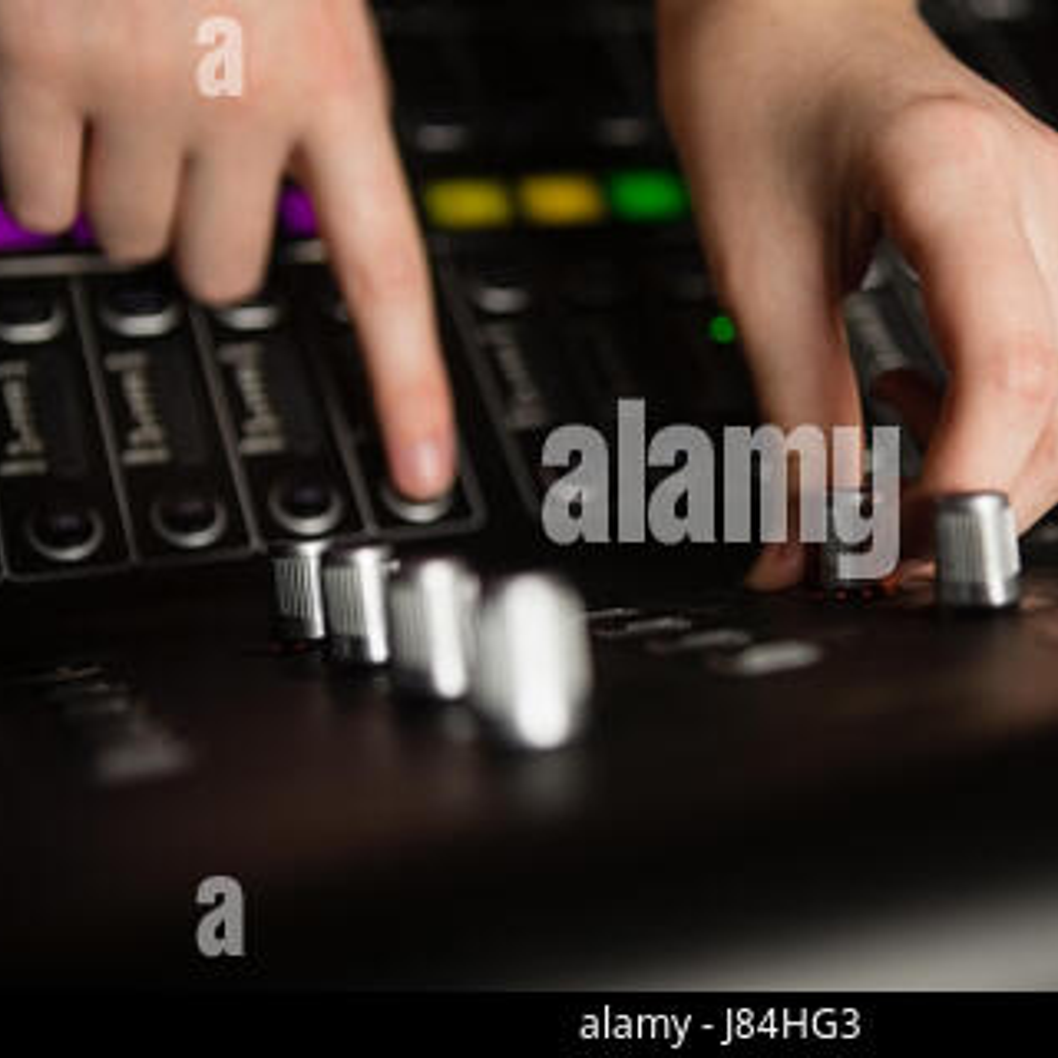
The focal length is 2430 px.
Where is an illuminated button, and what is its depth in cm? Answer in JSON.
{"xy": [467, 203], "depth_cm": 42.5}
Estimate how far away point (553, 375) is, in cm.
40.3
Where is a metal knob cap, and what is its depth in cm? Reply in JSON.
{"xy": [533, 662], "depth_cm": 24.5}
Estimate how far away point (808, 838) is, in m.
0.232
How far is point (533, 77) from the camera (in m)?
0.448
